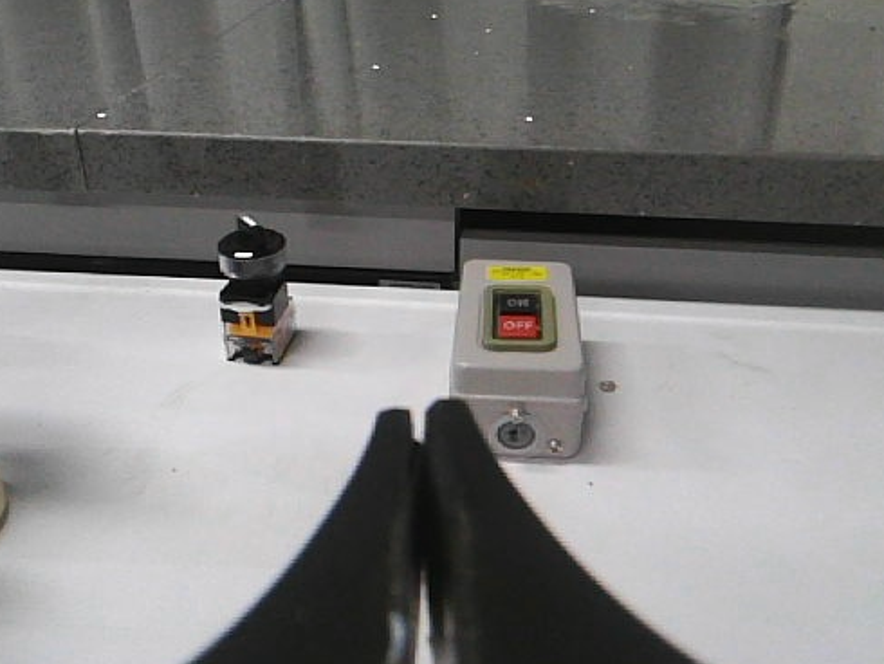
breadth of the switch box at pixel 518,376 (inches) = 2.2
